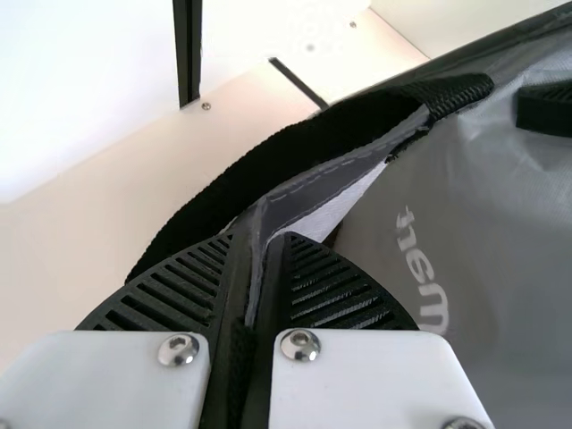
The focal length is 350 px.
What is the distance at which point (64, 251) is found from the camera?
409 mm

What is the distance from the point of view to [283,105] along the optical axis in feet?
1.896

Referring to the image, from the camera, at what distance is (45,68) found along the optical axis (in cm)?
32.9

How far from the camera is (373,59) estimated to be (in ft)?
2.231

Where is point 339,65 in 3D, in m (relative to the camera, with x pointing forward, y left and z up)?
(0.650, -0.099, 0.268)

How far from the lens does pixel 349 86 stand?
63.4cm

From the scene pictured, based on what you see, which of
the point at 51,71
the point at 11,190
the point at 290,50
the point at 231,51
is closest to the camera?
the point at 51,71

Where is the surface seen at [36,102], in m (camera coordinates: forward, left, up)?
(0.349, 0.253, 0.108)

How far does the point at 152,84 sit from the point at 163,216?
0.172 m

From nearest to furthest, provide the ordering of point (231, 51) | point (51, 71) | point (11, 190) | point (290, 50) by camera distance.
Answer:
point (51, 71) → point (11, 190) → point (231, 51) → point (290, 50)

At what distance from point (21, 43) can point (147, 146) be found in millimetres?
203

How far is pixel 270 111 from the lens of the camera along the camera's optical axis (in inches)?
22.29

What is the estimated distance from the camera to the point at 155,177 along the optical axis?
474mm

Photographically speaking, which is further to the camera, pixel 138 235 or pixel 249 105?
pixel 249 105

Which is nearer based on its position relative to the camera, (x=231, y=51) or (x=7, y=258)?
(x=7, y=258)

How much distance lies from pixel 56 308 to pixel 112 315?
0.380 metres

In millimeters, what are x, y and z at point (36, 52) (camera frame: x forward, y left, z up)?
(312, 226, 142)

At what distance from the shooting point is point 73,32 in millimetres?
322

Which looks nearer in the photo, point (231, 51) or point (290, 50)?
point (231, 51)

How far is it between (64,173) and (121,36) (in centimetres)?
19.6

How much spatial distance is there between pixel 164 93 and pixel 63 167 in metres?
0.163

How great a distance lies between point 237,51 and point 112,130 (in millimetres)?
218

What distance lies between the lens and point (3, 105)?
32.6 cm
